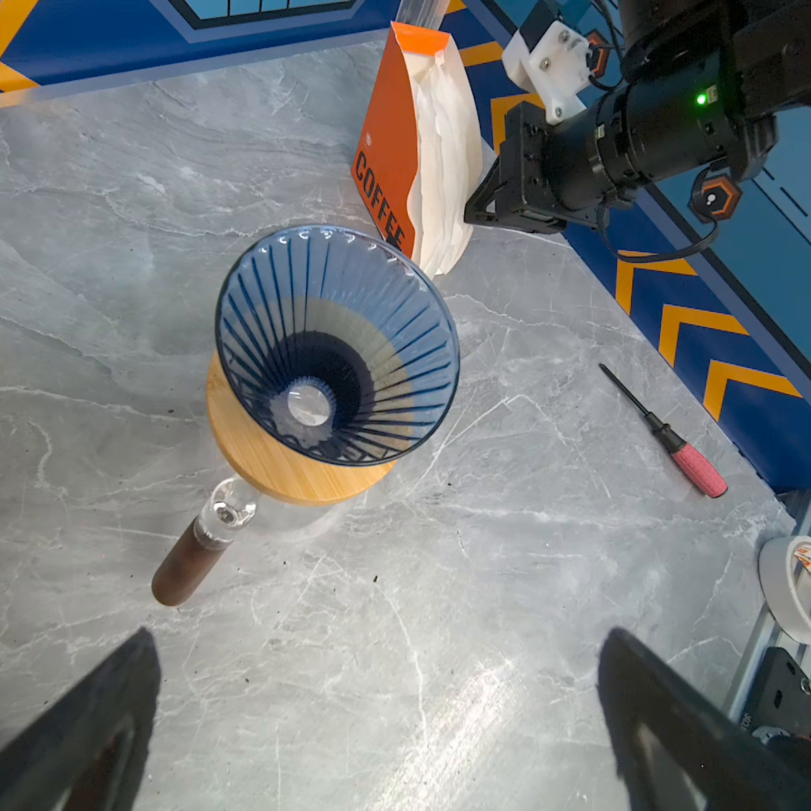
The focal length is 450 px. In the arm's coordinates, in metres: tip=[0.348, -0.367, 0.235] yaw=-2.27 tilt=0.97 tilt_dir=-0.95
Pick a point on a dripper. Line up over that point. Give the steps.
Dripper: at (336, 343)
Spot straight below the gripper: (257, 644)
Gap right in the image ~ 0.009 m
Gap up in the image ~ 0.126 m
Image right, in the arm's axes = (cos(yaw), sin(yaw)) = (cos(-2.27), sin(-2.27)) = (-0.644, -0.765)
Image up, in the arm's axes = (-sin(yaw), cos(yaw)) = (0.765, -0.644)
Move = gap right * image right + gap up * image up = 0.009 * (-0.644, -0.765) + 0.126 * (0.765, -0.644) = (0.091, -0.088) m
New position = tip + move = (0.348, -0.367) + (0.091, -0.088) = (0.439, -0.455) m
Distance to move = sqrt(0.091**2 + (-0.088)**2) = 0.127 m
Lined up to begin with (within 0.02 m)? 0.127 >= 0.02, so no
